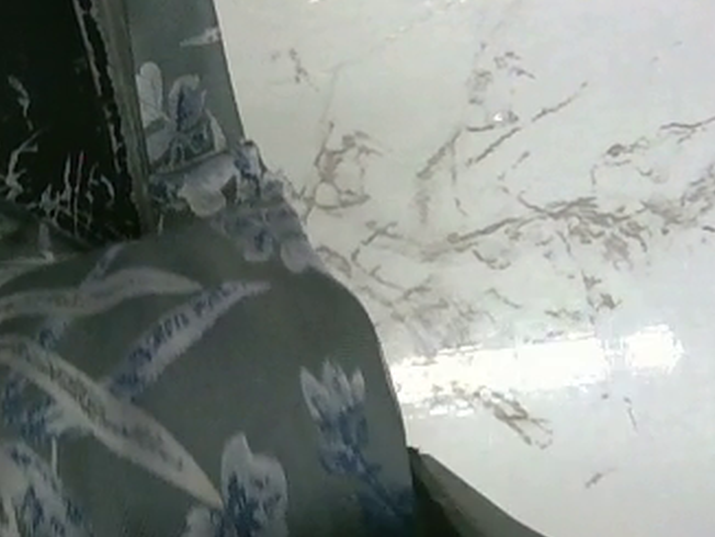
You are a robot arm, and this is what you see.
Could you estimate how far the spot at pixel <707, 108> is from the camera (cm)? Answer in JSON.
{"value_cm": 17.4}
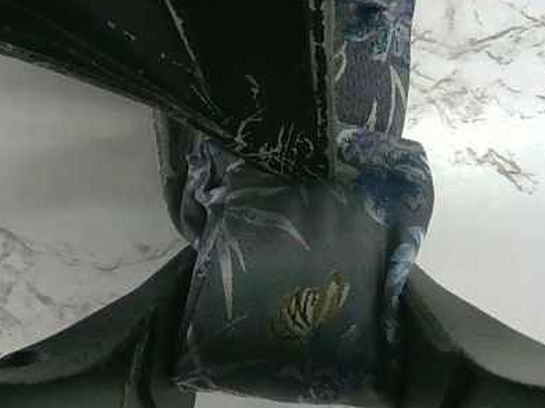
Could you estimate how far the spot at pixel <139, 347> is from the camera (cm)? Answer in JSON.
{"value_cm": 8.3}
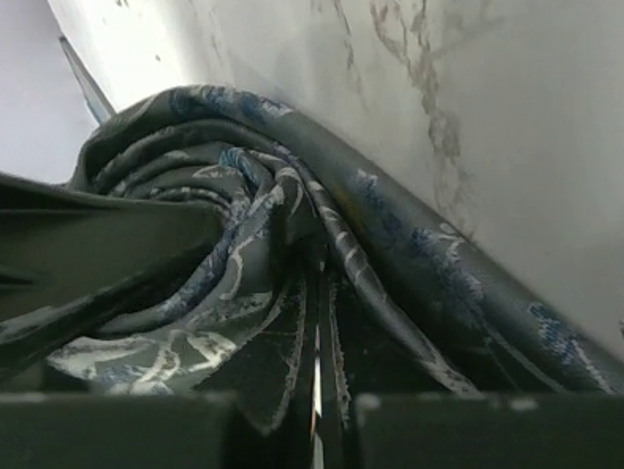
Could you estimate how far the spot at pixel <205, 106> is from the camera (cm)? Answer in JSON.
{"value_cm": 15.2}
